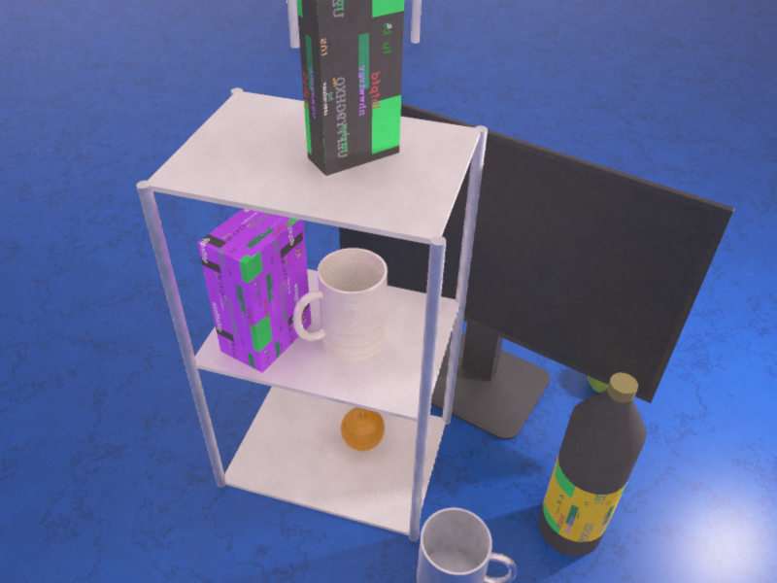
Question: Can you tell if the box at pixel 255,284 is more than 100 cm away from the camera?
Answer: No

Question: Is the spot at 32,525 nearer the camera than the mug at pixel 349,311, or is it the reverse?
Answer: The mug at pixel 349,311

Question: Say the depth of the monitor at pixel 558,275.
Answer: 93.9 cm

Question: How far does the camera sit from the spot at 242,477?
Answer: 102.2 cm

Question: I need to know: is the spot at 529,251 nearer the camera than the spot at 160,161 is?
Answer: Yes

